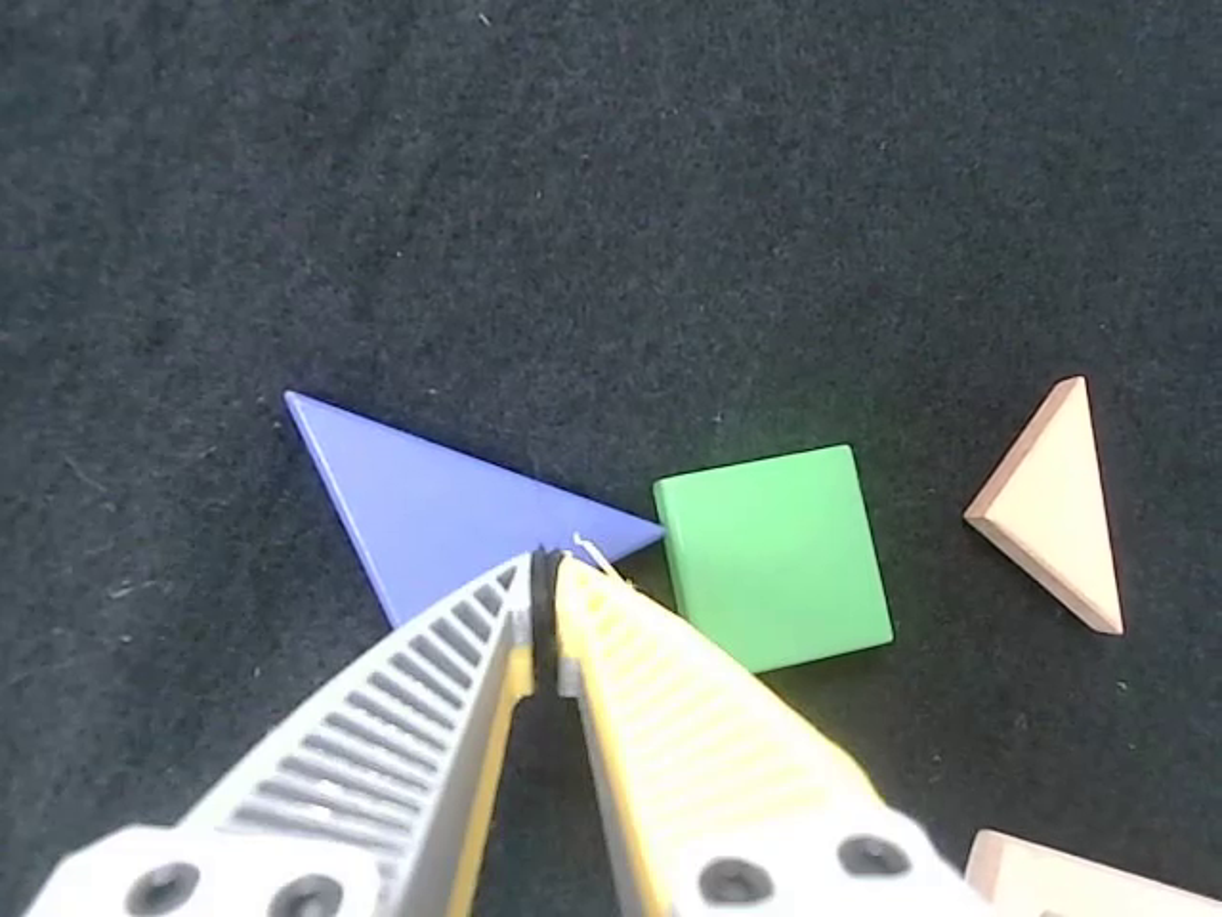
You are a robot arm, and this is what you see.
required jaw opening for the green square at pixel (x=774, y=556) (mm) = 36
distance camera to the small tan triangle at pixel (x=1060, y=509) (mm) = 159
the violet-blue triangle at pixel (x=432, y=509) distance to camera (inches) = 5.5
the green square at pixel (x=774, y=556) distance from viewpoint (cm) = 14.7
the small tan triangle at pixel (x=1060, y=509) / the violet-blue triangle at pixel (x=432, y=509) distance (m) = 0.113
